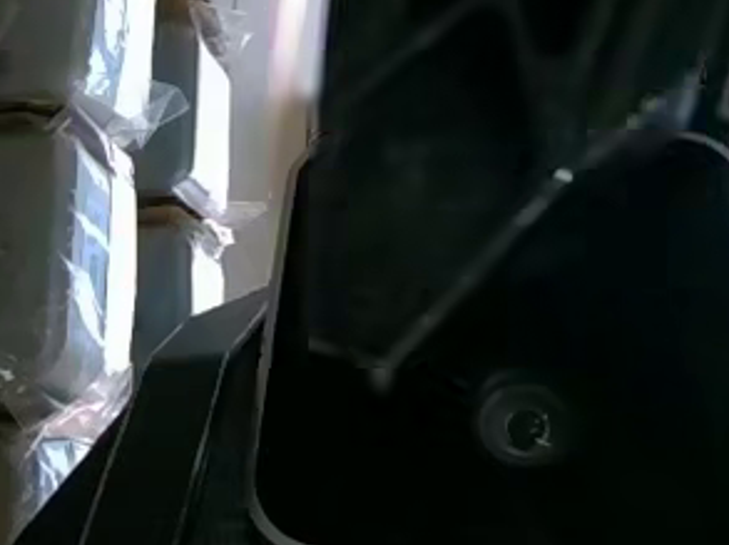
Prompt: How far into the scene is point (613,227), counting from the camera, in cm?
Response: 8.3 centimeters, roughly.

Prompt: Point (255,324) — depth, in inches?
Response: It's 3.4 inches away.

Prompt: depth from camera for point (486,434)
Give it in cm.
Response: I'd say 7.7 centimeters.

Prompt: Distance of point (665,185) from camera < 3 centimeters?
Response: No.

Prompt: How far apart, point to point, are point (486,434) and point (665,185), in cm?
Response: Somewhere around 2.8 centimeters.

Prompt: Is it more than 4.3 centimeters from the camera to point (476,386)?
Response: Yes.

